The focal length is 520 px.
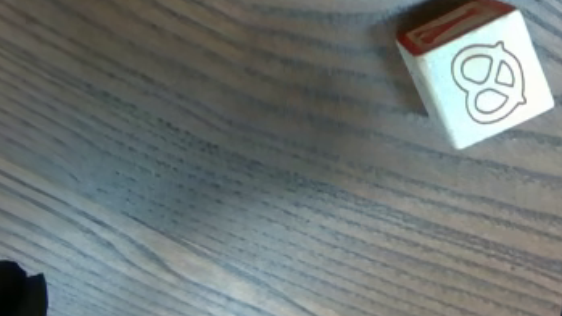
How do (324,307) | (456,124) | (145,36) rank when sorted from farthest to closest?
(324,307)
(145,36)
(456,124)

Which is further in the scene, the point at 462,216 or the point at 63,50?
the point at 462,216

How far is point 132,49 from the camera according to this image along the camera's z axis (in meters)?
0.168

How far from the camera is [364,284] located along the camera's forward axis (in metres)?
0.203

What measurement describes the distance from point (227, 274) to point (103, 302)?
5.0 cm

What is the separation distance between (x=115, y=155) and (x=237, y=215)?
0.048m

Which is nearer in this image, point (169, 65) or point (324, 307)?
point (169, 65)

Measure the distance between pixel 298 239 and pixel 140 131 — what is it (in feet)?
0.225

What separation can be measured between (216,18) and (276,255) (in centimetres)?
8.9

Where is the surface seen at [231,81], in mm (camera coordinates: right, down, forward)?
(-16, -25, 172)

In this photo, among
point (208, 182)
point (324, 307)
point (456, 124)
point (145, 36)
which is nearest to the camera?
point (456, 124)

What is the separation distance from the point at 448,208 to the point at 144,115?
11.2 centimetres

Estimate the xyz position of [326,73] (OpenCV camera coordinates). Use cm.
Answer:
(1.5, -2.8, 17.0)

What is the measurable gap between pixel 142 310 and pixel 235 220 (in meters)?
0.054

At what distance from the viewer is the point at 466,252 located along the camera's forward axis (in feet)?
0.645

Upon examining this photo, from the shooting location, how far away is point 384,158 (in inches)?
7.17

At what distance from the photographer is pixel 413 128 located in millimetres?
178

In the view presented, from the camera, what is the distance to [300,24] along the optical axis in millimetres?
164

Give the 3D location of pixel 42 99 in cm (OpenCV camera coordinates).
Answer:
(-8.0, -2.0, 17.5)

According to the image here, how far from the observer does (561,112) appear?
17.4 centimetres

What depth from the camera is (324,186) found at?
186 millimetres

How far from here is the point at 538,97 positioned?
0.140 metres
